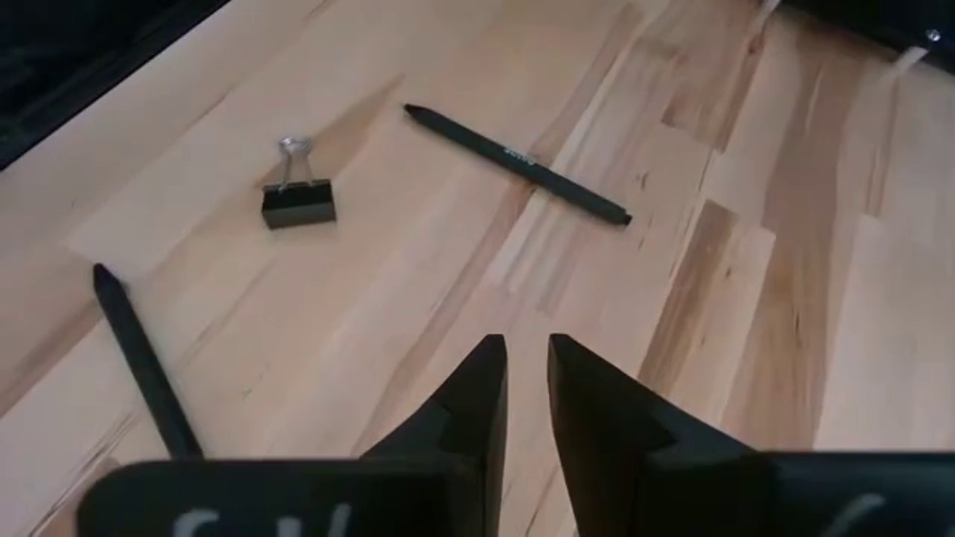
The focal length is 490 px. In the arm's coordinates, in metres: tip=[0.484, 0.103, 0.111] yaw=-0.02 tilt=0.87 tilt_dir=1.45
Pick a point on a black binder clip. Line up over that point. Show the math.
Black binder clip: at (296, 199)
Going straight down, the gripper lands at: (479, 438)
Gap right in the image ≈ -0.091 m
Gap up in the image ≈ 0.105 m
Image right, in the arm's axes = (cos(yaw), sin(yaw)) = (cos(-0.02), sin(-0.02)) = (1.000, -0.020)
Image up, in the arm's axes = (-sin(yaw), cos(yaw)) = (0.020, 1.000)
Move = gap right × image right + gap up × image up = -0.091 × (1.000, -0.020) + 0.105 × (0.020, 1.000) = (-0.089, 0.107) m
Goal = tip + move = (0.484, 0.103) + (-0.089, 0.107) = (0.395, 0.210) m
Length of the move = √((-0.089)² + 0.107²) = 0.139 m
Lined up to begin with (within 0.02 m)? 0.139 ≥ 0.02, so no
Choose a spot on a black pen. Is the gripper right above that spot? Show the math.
Black pen: at (517, 163)
Going straight down, the gripper lands at: (479, 438)
Gap right in the image ≈ 0.017 m
Gap up in the image ≈ 0.142 m
Image right, in the arm's axes = (cos(yaw), sin(yaw)) = (cos(-0.02), sin(-0.02)) = (1.000, -0.020)
Image up, in the arm's axes = (-sin(yaw), cos(yaw)) = (0.020, 1.000)
Move = gap right × image right + gap up × image up = 0.017 × (1.000, -0.020) + 0.142 × (0.020, 1.000) = (0.020, 0.142) m
Goal = tip + move = (0.484, 0.103) + (0.020, 0.142) = (0.504, 0.245) m
Length of the move = √(0.020² + 0.142²) = 0.143 m
Lined up (within 0.02 m)? 0.143 ≥ 0.02, so no
